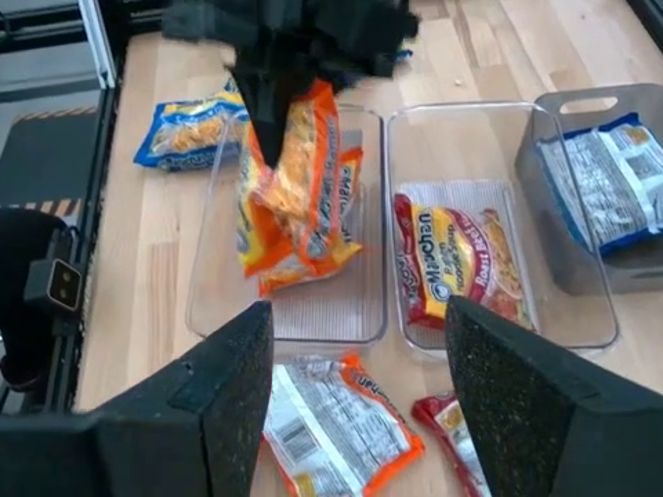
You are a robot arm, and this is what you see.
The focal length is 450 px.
Prompt: Quick one: depth of pixel column 478, row 403?
[A] 10.3 inches [B] 6.1 inches [C] 3.6 inches [D] 2.1 inches
Response: C

Prompt: How far does the camera sit from the red pack located at column 455, row 269?
[A] 22.8 inches [B] 46.8 inches [C] 16.0 inches [D] 32.7 inches
Response: C

Prompt: Which is nearer to us in this shot, pixel column 526, row 91 or the silver-blue pack located at column 613, row 181?
[A] pixel column 526, row 91 [B] the silver-blue pack located at column 613, row 181
Response: B

Prompt: Report the depth value at pixel column 383, row 341.
[A] 17.0 inches [B] 33.1 inches
Response: A

